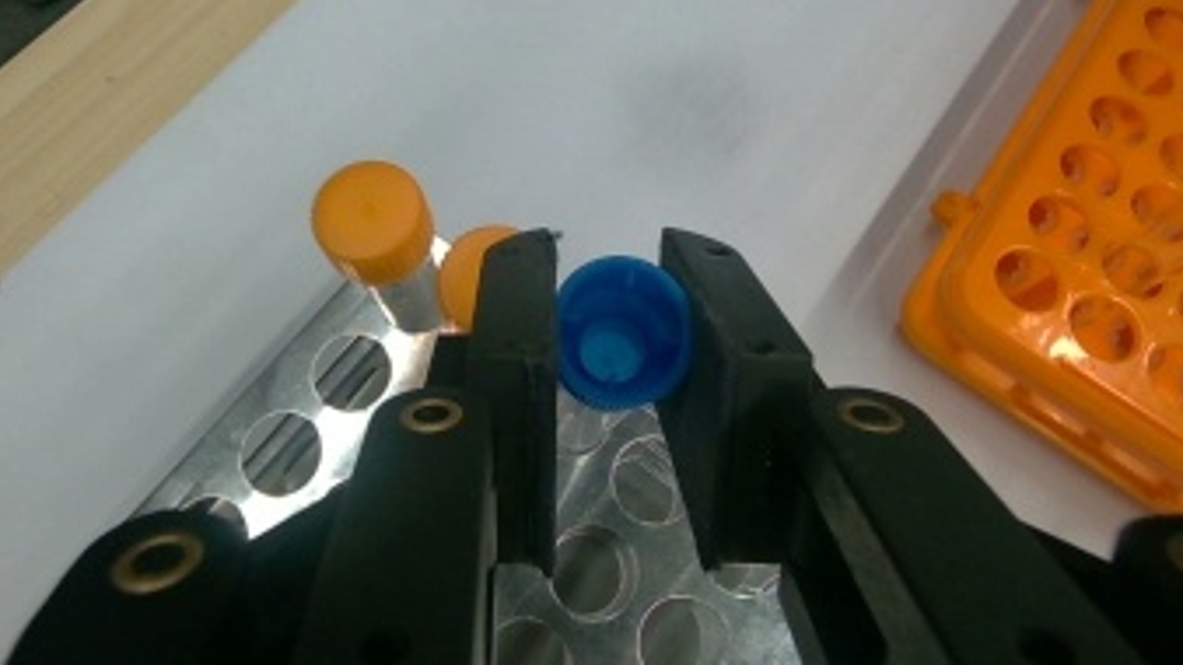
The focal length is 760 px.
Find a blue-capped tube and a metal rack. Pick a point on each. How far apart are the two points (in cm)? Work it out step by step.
Blue-capped tube: at (624, 337), depth ~ 9.4 cm
Metal rack: at (316, 411), depth ~ 17.5 cm
Difference in the image plane ~ 6.7 cm
Depth difference = 17.5 - 9.4 = 8.1 cm
Distance = sqrt(difference in the image plane**2 + depth difference**2) = sqrt(6.7**2 + 8.1**2) = 10.5 cm
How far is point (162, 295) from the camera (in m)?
0.265
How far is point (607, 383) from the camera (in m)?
0.092
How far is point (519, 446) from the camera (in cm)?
7.9
